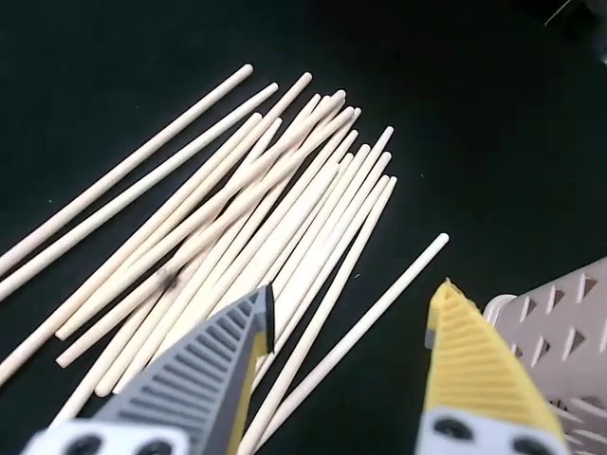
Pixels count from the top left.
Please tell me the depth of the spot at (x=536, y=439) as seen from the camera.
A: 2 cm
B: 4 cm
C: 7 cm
C
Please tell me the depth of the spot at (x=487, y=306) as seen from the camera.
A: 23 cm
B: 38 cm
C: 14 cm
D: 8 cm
A
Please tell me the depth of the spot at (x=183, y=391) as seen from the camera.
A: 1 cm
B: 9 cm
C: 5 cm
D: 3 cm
B
